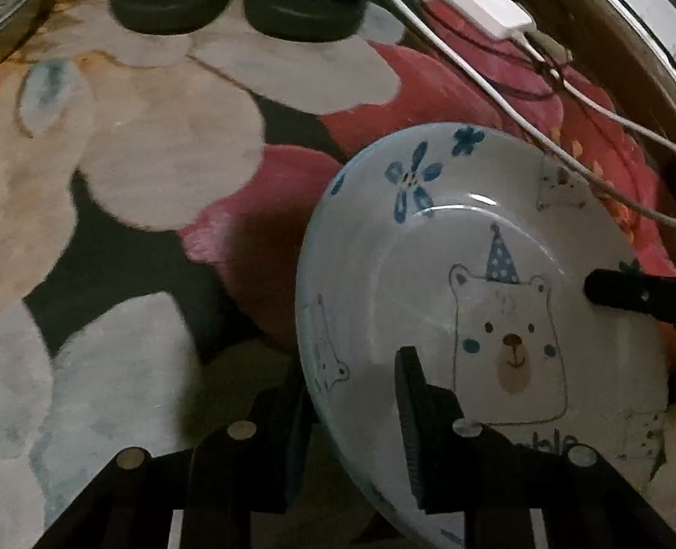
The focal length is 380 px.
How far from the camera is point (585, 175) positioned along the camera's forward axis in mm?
239

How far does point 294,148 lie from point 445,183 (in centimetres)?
8.9

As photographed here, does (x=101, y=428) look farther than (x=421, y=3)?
No

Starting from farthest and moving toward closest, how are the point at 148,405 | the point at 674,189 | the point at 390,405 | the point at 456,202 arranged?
the point at 674,189 > the point at 456,202 > the point at 148,405 > the point at 390,405

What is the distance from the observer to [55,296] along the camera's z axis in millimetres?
144

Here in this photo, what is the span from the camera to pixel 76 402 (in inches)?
5.29

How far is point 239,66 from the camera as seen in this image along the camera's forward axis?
0.693 feet

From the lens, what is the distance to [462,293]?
0.481 feet

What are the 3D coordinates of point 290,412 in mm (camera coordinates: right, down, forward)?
(-12, 32, 85)

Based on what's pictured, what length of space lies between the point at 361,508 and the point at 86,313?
15.7 centimetres

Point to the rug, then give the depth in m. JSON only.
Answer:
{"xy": [55, 222], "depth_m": 0.153}

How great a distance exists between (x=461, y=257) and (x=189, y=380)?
130 millimetres

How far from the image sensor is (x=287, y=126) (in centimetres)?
20.7

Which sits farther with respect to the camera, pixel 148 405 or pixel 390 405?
pixel 148 405

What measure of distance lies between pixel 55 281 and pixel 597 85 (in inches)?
22.66

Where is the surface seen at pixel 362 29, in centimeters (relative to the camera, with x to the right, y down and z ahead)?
(1.7, -19.4, 25.5)

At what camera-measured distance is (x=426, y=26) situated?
283 millimetres

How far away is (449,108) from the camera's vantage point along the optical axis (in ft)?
0.822
